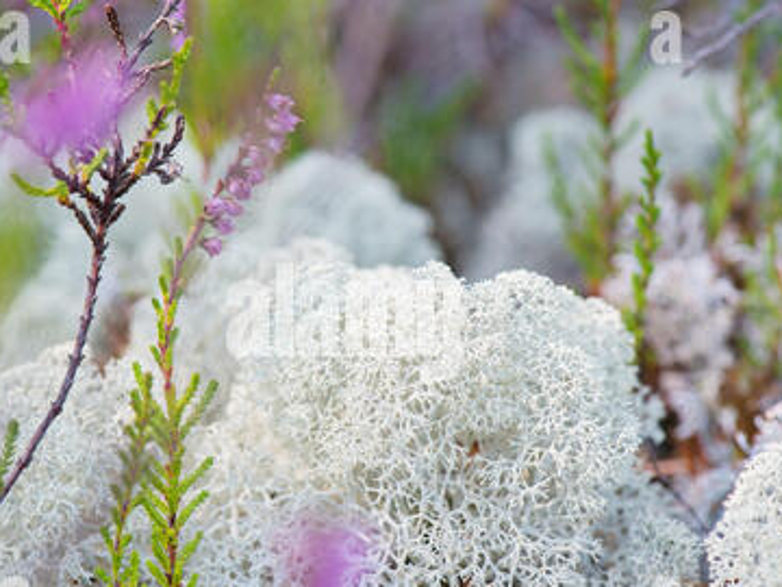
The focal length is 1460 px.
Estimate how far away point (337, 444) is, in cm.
22.6
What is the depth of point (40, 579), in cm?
23.5
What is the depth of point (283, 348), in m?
0.238
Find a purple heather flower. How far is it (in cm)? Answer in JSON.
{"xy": [250, 166], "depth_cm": 21.4}
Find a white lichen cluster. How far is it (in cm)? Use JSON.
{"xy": [372, 461], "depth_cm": 22.5}
